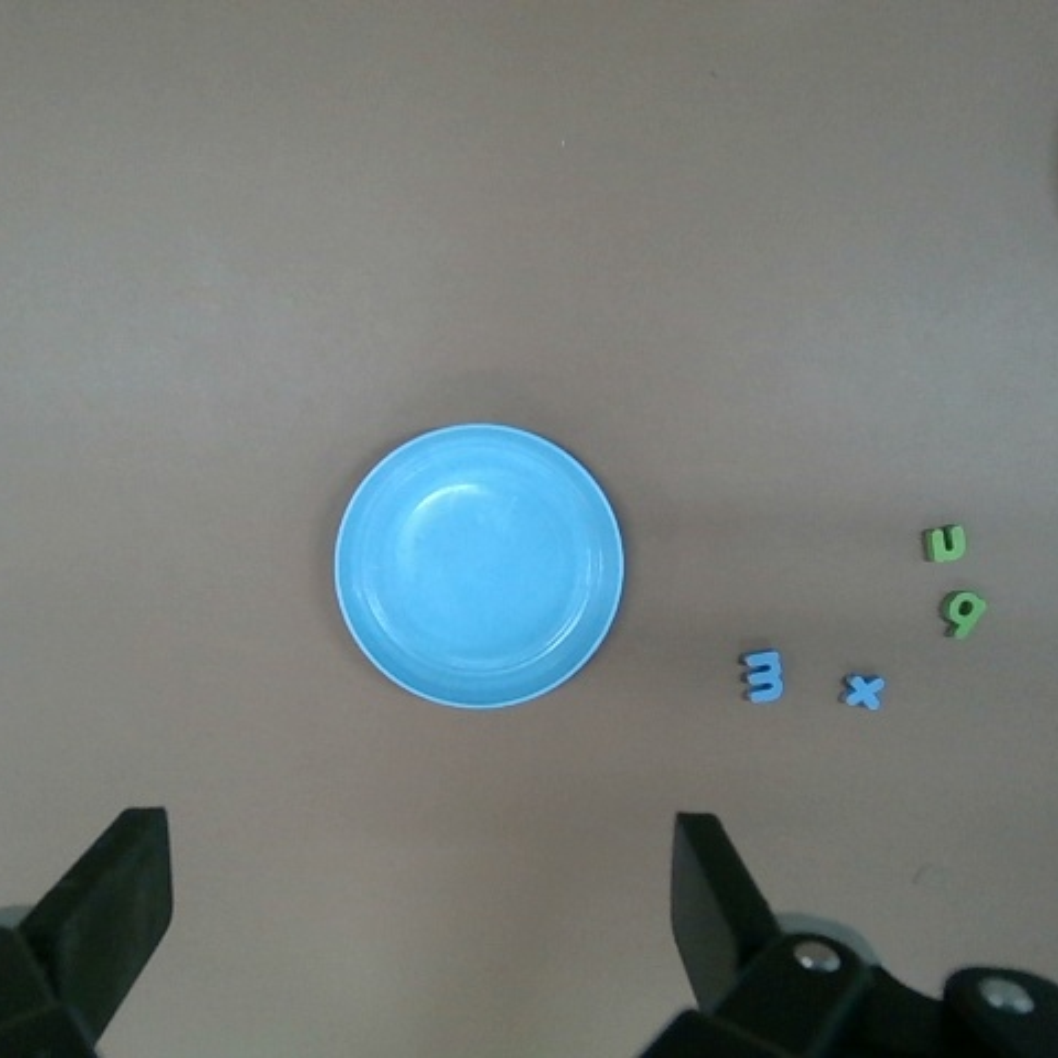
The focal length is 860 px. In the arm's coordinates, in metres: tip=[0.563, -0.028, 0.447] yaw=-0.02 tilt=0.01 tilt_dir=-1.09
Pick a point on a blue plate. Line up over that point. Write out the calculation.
Blue plate: at (479, 549)
Where the gripper would land: (457, 564)
Offset right in the image ≈ 0.015 m
Offset up in the image ≈ 0.010 m
Image right, in the arm's axes = (cos(yaw), sin(yaw)) = (cos(-0.02), sin(-0.02)) = (1.000, -0.020)
Image up, in the arm's axes = (-sin(yaw), cos(yaw)) = (0.020, 1.000)
Move = offset right × image right + offset up × image up = 0.015 × (1.000, -0.020) + 0.010 × (0.020, 1.000) = (0.015, 0.010) m
Target = tip + move = (0.563, -0.028) + (0.015, 0.010) = (0.578, -0.018) m
Length of the move = √(0.015² + 0.010²) = 0.018 m
Already lined up (within 0.02 m)? 0.018 < 0.02, so yes
